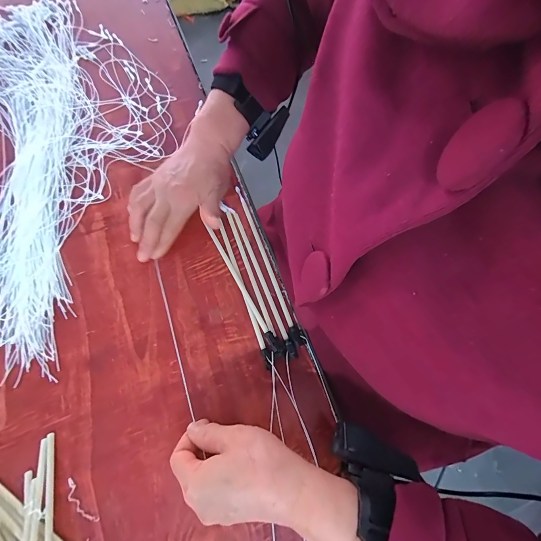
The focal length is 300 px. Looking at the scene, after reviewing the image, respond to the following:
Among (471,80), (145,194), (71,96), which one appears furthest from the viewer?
(71,96)

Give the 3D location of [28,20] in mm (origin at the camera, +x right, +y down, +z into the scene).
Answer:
(-408, -422, 499)

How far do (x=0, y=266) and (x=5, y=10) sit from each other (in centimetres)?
50.7

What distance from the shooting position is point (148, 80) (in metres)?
0.476

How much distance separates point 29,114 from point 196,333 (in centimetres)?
40.2

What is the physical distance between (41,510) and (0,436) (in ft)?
0.288

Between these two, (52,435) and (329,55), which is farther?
(52,435)

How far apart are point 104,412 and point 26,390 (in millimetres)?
87

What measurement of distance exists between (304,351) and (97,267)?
0.891 ft

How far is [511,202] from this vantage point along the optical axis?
0.124 m

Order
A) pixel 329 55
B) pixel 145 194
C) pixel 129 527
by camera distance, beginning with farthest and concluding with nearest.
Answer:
pixel 145 194 → pixel 129 527 → pixel 329 55

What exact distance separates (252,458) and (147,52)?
2.012 ft

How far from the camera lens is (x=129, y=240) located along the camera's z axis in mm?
377

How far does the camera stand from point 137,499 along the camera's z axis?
281 millimetres

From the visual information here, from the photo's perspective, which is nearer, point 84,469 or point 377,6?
point 377,6

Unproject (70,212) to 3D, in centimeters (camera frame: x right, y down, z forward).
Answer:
(-26.0, -7.5, 38.3)

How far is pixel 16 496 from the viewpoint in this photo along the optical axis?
10.91 inches

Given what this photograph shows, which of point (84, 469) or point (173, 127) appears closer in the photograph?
point (84, 469)

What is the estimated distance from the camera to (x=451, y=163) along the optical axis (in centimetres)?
13.7

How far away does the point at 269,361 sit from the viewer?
1.056ft

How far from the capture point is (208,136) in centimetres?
34.7

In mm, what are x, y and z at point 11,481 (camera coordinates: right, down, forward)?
(-248, 202, 283)

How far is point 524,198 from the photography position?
120mm
